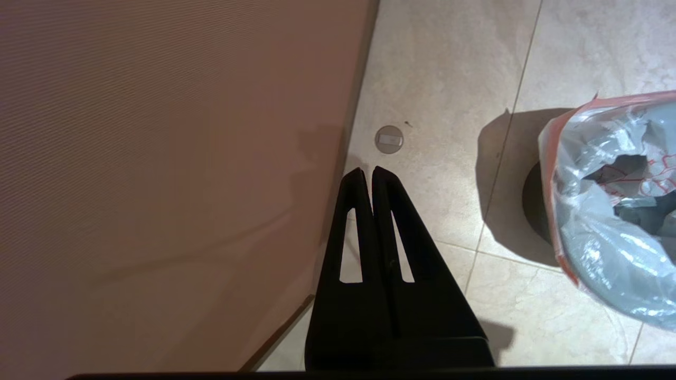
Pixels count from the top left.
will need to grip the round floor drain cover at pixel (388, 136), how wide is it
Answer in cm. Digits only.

5.8

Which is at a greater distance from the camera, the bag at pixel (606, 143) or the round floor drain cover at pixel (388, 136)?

round floor drain cover

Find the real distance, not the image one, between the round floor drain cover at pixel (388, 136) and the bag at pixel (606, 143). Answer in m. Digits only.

0.385

